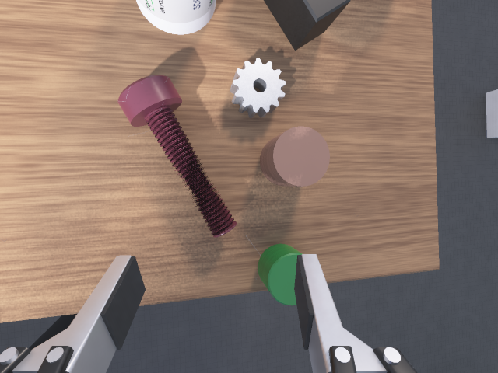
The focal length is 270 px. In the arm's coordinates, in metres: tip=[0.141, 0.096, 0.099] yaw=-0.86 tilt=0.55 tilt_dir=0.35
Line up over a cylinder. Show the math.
Cylinder: pixel (279, 272)
Going straight down, the gripper lands at: (209, 239)
Error right in the image ≈ 0.046 m
Error up in the image ≈ -0.019 m
Image right, in the arm's axes = (cos(yaw), sin(yaw)) = (cos(-0.86), sin(-0.86)) = (0.652, -0.758)
Image up, in the arm's axes = (-sin(yaw), cos(yaw)) = (0.758, 0.652)
Move = error right * image right + error up * image up = 0.046 * (0.652, -0.758) + (-0.019) * (0.758, 0.652) = (0.016, -0.047) m
Goal = tip + move = (0.141, 0.096) + (0.016, -0.047) = (0.157, 0.049) m
Length of the move = sqrt(0.016^2 + (-0.047)^2) = 0.050 m
Already lined up (within 0.02 m)? 0.050 >= 0.02, so no
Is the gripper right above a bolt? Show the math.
Bolt: pixel (156, 112)
Going straight down, the gripper lands at: (209, 239)
Error right in the image ≈ -0.034 m
Error up in the image ≈ 0.090 m
Image right, in the arm's axes = (cos(yaw), sin(yaw)) = (cos(-0.86), sin(-0.86)) = (0.652, -0.758)
Image up, in the arm's axes = (-sin(yaw), cos(yaw)) = (0.758, 0.652)
Move = error right * image right + error up * image up = -0.034 * (0.652, -0.758) + 0.090 * (0.758, 0.652) = (0.046, 0.084) m
Goal = tip + move = (0.141, 0.096) + (0.046, 0.084) = (0.187, 0.180) m
Length of the move = sqrt(0.046^2 + 0.084^2) = 0.096 m
Lined up (within 0.02 m)? 0.096 >= 0.02, so no
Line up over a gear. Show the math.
Gear: pixel (261, 82)
Going straight down, the gripper lands at: (209, 239)
Error right in the image ≈ 0.041 m
Error up in the image ≈ 0.119 m
Image right, in the arm's axes = (cos(yaw), sin(yaw)) = (cos(-0.86), sin(-0.86)) = (0.652, -0.758)
Image up, in the arm's axes = (-sin(yaw), cos(yaw)) = (0.758, 0.652)
Move = error right * image right + error up * image up = 0.041 * (0.652, -0.758) + 0.119 * (0.758, 0.652) = (0.117, 0.047) m
Goal = tip + move = (0.141, 0.096) + (0.117, 0.047) = (0.258, 0.143) m
Length of the move = sqrt(0.117^2 + 0.047^2) = 0.126 m
Already lined up (within 0.02 m)? 0.126 >= 0.02, so no
